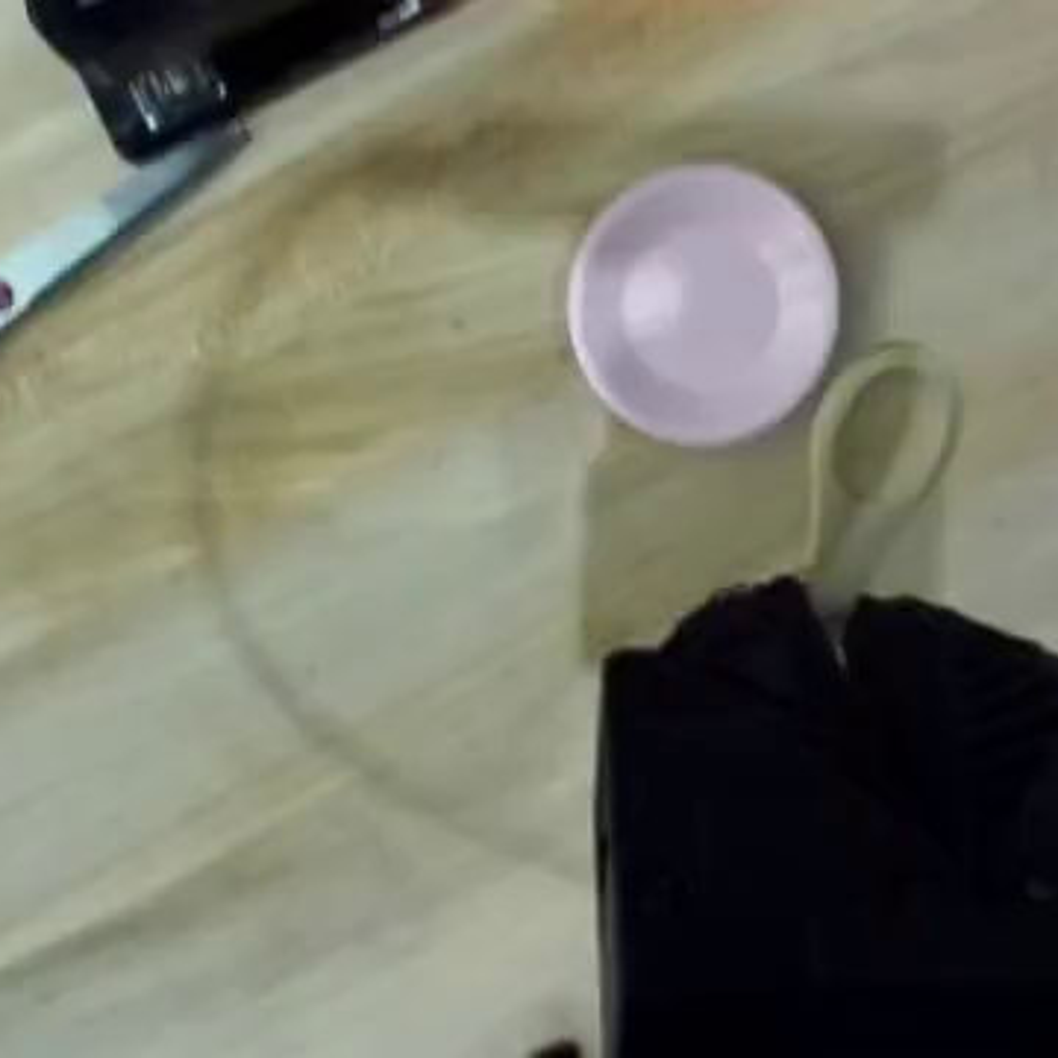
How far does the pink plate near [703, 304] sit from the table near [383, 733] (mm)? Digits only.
169
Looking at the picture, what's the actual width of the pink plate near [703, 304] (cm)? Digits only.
7.9
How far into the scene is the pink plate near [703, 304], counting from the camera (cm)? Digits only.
31.9
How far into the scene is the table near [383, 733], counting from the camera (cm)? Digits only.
34.8
